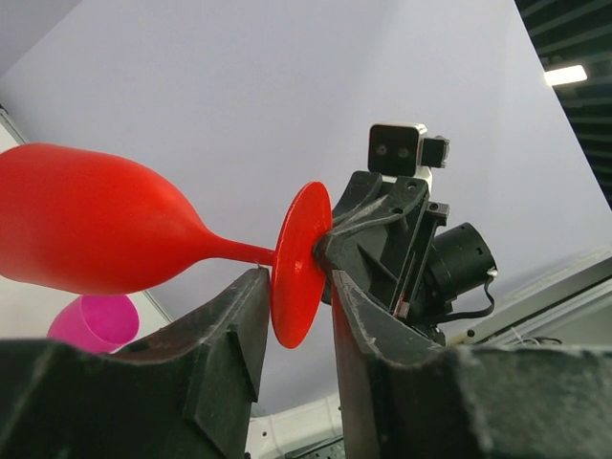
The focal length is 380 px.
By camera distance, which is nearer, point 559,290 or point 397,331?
point 397,331

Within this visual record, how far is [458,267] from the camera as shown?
0.319 meters

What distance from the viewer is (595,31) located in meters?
2.262

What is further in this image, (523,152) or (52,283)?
(523,152)

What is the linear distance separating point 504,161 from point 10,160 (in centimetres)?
81.9

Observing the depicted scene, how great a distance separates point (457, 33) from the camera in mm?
698

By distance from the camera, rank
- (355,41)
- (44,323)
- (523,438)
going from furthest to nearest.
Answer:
1. (355,41)
2. (44,323)
3. (523,438)

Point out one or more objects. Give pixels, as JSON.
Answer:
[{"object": "wine glass", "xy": [96, 225]}]

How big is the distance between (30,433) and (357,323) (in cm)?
6.8

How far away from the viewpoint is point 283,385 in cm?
93.6

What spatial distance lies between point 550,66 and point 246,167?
2961 millimetres

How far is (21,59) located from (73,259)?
0.824 meters

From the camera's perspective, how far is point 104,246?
152 mm

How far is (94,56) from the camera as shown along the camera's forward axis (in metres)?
0.721

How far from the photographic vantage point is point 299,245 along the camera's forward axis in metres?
0.162

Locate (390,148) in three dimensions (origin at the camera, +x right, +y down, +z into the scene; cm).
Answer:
(6.4, -6.7, 29.7)

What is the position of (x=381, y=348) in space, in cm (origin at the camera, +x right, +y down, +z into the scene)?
(1.4, 2.2, 7.2)

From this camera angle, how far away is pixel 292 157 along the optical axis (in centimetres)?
76.8
